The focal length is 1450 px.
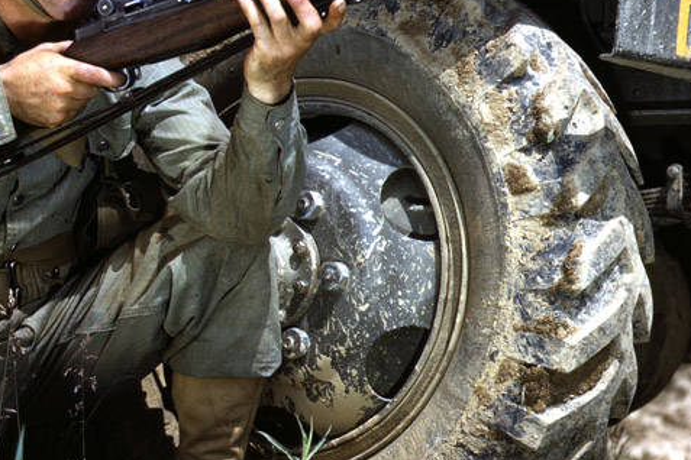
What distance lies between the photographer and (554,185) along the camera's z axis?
8.49 feet

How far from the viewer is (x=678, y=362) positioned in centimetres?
334

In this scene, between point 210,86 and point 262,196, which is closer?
point 262,196

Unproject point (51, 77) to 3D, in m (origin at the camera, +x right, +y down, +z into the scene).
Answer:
(-0.49, -0.25, 2.39)

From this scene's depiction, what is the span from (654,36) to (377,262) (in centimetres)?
67

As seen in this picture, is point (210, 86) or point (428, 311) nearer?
point (428, 311)

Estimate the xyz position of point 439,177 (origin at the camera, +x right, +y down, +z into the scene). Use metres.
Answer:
(0.18, -0.10, 2.75)

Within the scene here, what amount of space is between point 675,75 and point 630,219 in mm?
296

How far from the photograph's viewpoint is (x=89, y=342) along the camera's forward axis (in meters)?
2.76

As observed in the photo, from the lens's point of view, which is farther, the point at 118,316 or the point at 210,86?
the point at 210,86

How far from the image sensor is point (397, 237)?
2788mm

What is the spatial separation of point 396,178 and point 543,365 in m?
0.53

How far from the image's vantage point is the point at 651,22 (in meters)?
2.45

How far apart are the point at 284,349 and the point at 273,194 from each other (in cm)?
44

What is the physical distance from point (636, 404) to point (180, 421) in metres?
1.09

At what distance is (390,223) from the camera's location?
9.24ft

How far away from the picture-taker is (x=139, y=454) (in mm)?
3080

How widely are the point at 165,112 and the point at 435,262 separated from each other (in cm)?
59

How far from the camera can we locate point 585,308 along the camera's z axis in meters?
2.57

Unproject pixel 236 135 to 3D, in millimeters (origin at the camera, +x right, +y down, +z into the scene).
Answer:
(-186, -162, 2486)

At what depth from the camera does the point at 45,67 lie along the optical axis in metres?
2.40
